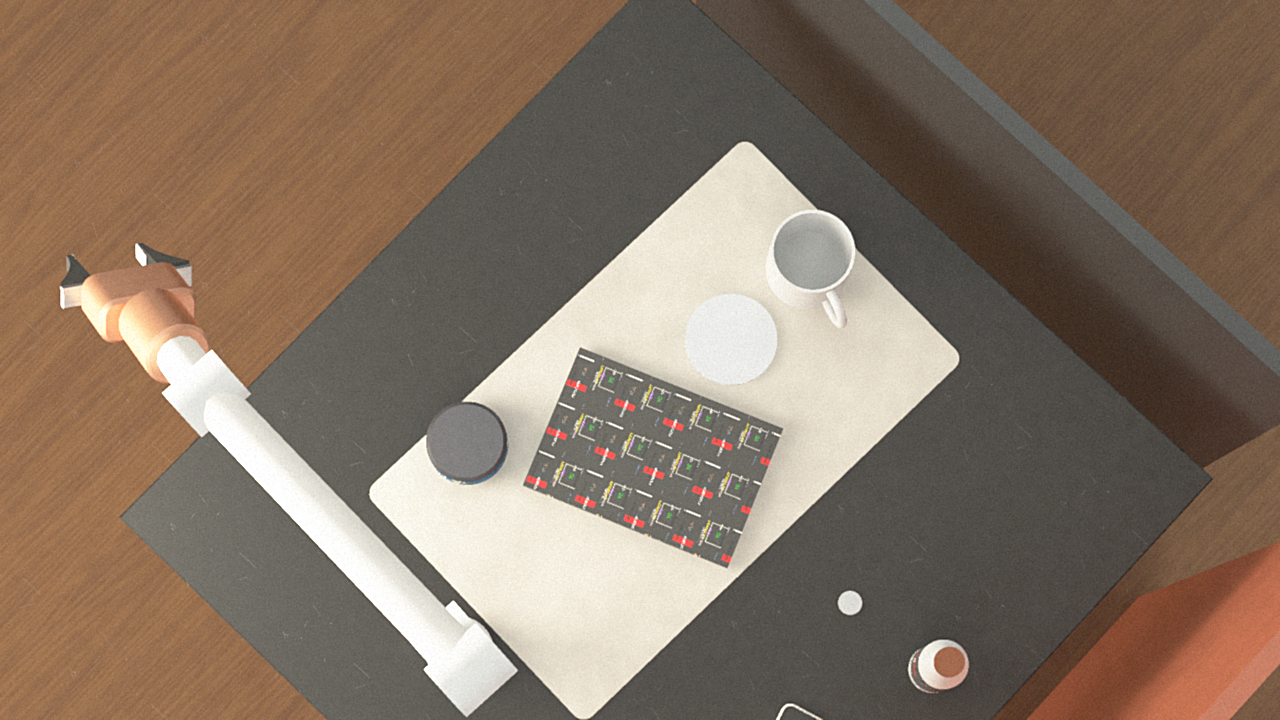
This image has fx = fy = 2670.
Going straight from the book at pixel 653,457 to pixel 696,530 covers 0.1 m.
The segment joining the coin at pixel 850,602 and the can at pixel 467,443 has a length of 0.4 m.
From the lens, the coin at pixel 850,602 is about 2.8 m away.
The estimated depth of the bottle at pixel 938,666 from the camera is 2.6 m.
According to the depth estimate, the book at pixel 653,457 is 2.8 m from the camera.
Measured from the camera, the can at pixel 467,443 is 2.8 m away.
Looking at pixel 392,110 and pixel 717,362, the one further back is pixel 392,110.
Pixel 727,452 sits 2.8 m from the camera.
